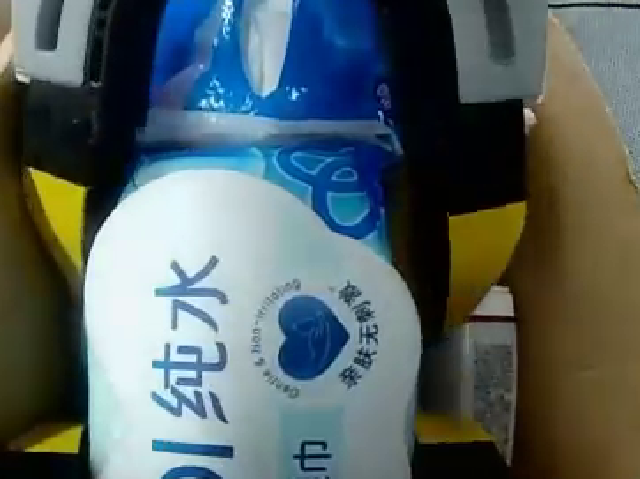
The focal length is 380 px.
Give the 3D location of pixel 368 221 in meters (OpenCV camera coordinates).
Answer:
(0.012, -0.004, 0.088)

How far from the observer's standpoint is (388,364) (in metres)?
0.07

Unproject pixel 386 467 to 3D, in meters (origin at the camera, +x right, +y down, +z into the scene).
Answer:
(0.016, 0.047, 0.068)

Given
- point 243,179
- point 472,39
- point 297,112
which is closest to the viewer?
point 472,39

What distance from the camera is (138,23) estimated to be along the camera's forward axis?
0.06 meters

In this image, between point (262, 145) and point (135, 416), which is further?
point (262, 145)

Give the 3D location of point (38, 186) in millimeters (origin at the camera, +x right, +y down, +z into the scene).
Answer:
(-65, -14, 69)

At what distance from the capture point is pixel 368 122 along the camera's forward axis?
0.11m

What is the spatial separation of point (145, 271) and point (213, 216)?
19 millimetres

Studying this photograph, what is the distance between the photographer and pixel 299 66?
0.346ft

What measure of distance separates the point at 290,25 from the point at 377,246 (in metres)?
0.08

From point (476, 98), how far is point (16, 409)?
125 millimetres

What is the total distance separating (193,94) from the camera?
0.10m

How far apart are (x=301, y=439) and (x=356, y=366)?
0.059 feet

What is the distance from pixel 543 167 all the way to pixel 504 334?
0.184ft

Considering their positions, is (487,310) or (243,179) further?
(487,310)

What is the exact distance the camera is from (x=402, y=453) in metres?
0.07

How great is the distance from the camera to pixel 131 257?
0.07 metres

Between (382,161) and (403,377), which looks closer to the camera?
(403,377)

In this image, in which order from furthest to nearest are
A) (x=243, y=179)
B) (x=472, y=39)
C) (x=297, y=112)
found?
(x=297, y=112) → (x=243, y=179) → (x=472, y=39)

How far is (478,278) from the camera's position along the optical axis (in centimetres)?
8.6

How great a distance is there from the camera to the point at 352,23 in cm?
12.1

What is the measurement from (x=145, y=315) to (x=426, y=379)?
84 millimetres
